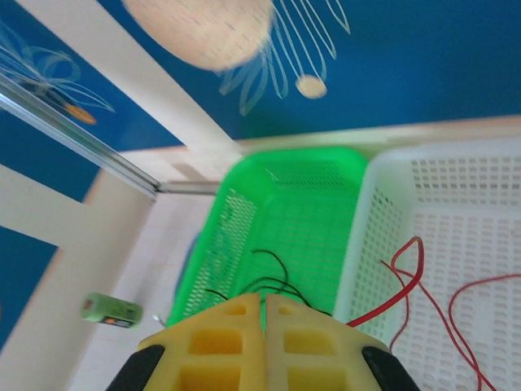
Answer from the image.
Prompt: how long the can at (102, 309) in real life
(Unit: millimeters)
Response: 112 millimeters

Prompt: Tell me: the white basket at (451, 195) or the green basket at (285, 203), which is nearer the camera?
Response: The white basket

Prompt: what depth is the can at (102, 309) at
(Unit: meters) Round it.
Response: 0.59 meters

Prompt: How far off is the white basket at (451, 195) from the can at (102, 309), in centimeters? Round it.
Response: 61 centimeters

